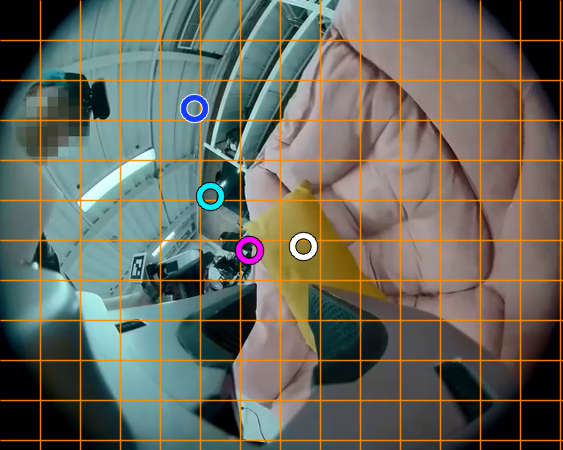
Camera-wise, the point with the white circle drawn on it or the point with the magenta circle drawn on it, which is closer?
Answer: The point with the white circle drawn on it is nearer the lens.
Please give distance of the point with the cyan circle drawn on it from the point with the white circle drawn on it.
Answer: approx 372.0 centimeters
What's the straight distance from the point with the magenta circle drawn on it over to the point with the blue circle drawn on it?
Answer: ~291.4 centimeters
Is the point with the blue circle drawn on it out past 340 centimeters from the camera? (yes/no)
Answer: no
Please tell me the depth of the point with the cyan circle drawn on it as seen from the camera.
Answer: 329.7 centimeters, roughly.
